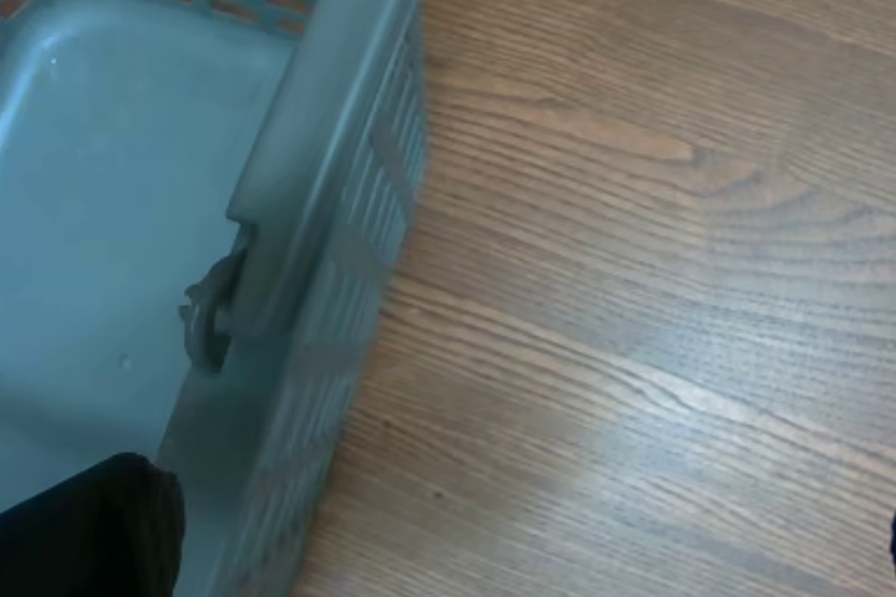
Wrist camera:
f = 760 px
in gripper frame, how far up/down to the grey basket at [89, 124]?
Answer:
down 4.9 centimetres
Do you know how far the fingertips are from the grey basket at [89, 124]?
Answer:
about 38.9 centimetres
